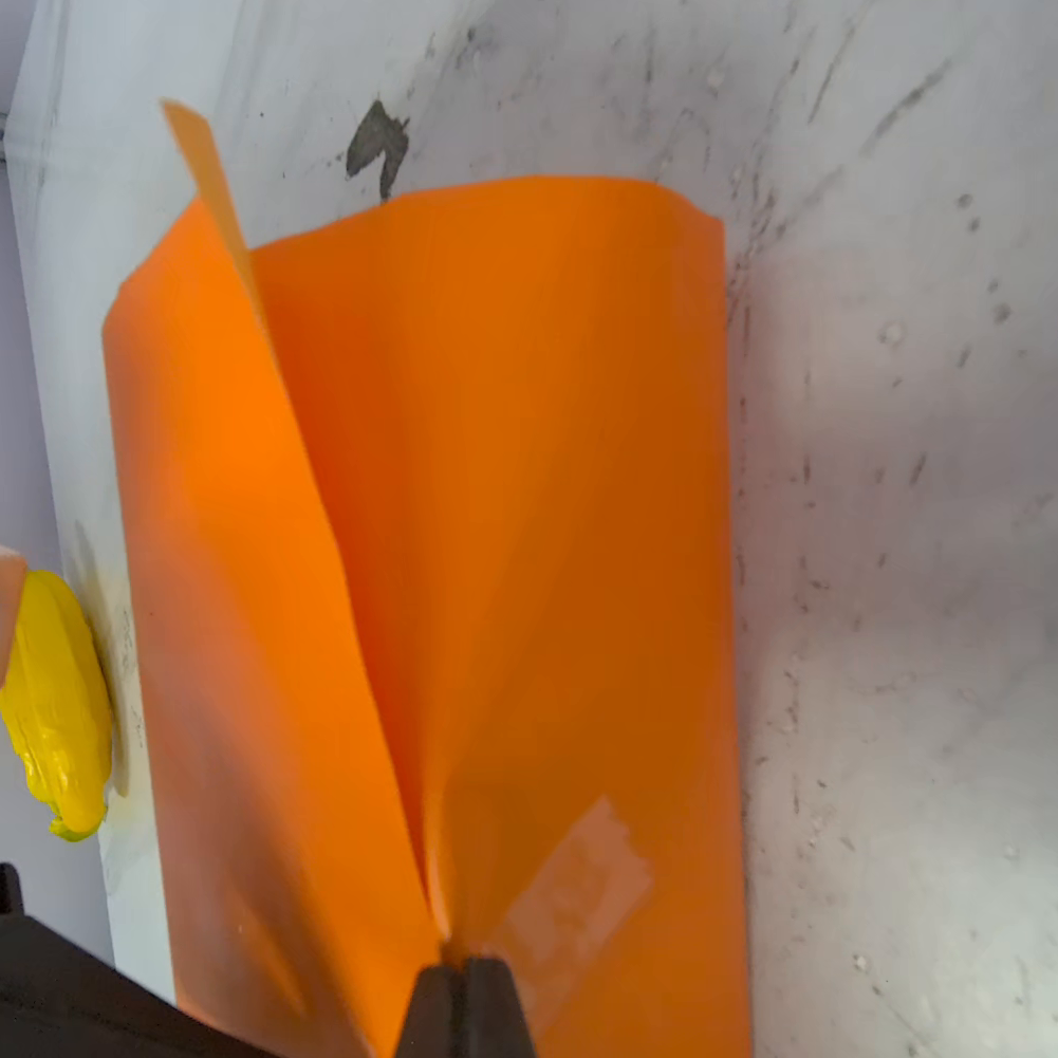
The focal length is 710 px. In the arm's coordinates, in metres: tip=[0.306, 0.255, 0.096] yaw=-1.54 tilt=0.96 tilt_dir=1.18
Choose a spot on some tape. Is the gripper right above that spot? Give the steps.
Tape: pixel (576, 890)
Going straight down, the gripper lands at: (570, 931)
Error right in the picture ≈ 0.000 m
Error up in the picture ≈ 0.006 m
Picture right, in the arm's axes = (cos(yaw), sin(yaw)) = (cos(-1.54), sin(-1.54)) = (0.031, -1.000)
Picture up, in the arm's axes = (-sin(yaw), cos(yaw)) = (1.000, 0.031)
Move = error right × picture right + error up × picture up = 0.000 × (0.031, -1.000) + 0.006 × (1.000, 0.031) = (0.006, 0.000) m
New position = tip + move = (0.306, 0.255) + (0.006, 0.000) = (0.312, 0.255) m
Distance to move = √(0.006² + 0.000²) = 0.006 m
Lined up (within 0.02 m)? 0.006 < 0.02, so yes
